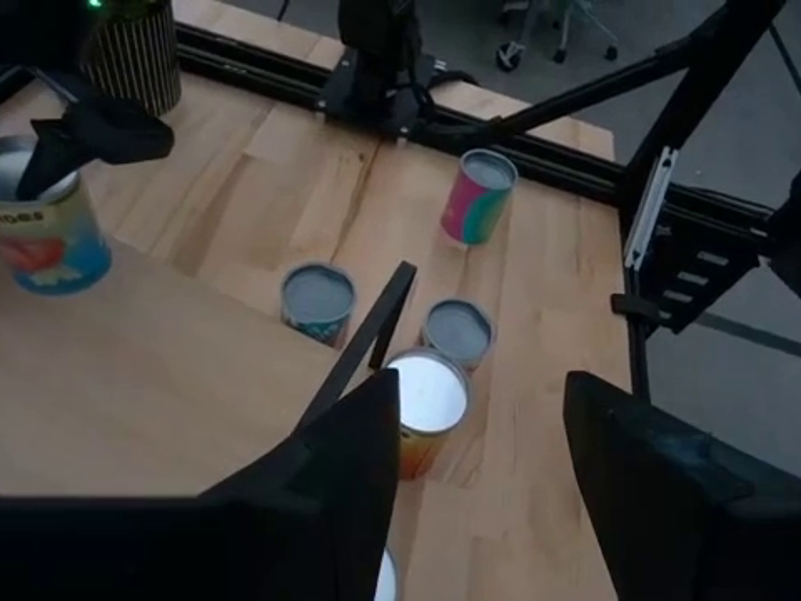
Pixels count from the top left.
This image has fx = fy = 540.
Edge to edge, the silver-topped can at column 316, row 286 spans six centimetres.
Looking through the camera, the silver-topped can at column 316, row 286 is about forty-seven centimetres away.
